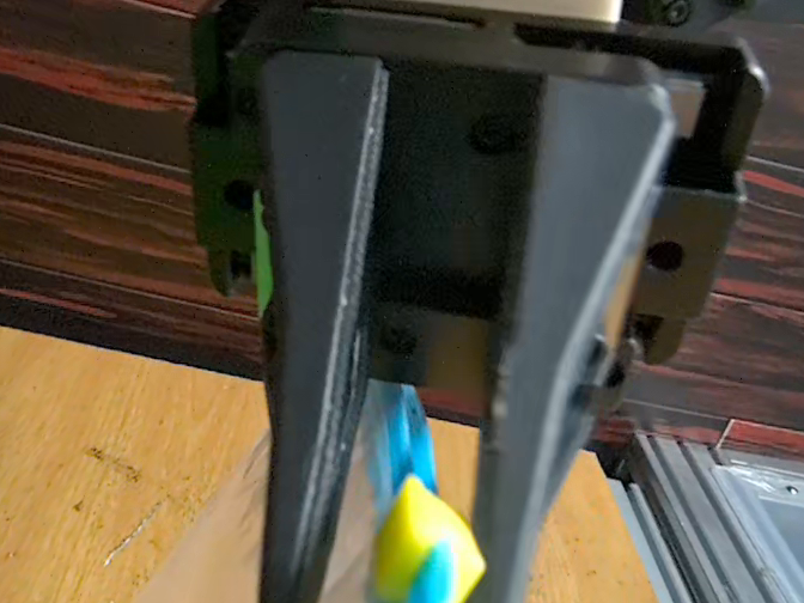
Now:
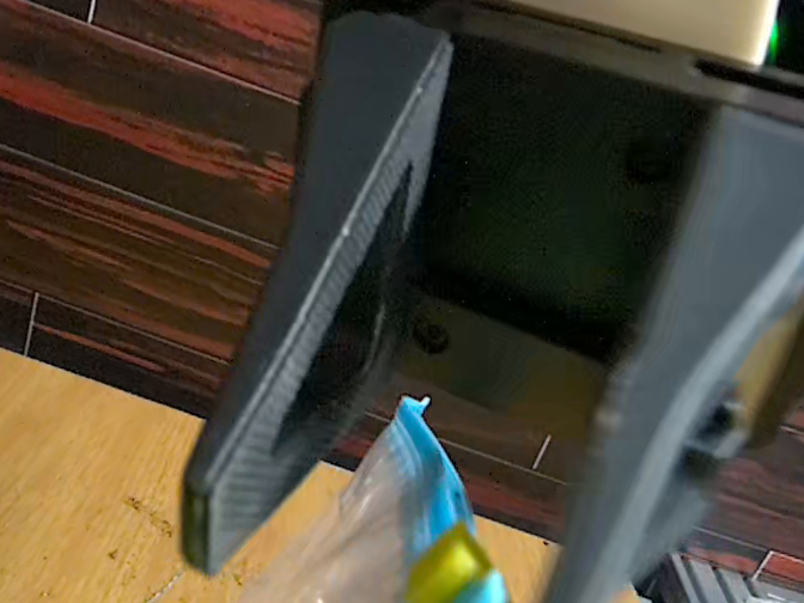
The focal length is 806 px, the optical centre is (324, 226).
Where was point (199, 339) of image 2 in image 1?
[148, 280]
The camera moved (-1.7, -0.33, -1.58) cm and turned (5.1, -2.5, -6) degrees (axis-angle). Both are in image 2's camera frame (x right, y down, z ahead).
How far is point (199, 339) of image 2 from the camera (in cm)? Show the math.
Same point in image 1: (148, 280)
Lens distortion: small
With the camera's turn undone = (148, 280) rotated by (-5.1, 2.5, 6) degrees = (175, 335)
Parallax in x = 175 - 199 = -24 px
Pixels from centre = 175 - 324 = -149 px
Depth = (focal length · move right - pixels from centre · move ahead) / parallax = (806 · (-1.7) - (-149) · (-1.58)) / (-24) = (-1370.2 - 235.42) / (-24) = -1605.62 / (-24) = 66.9 cm
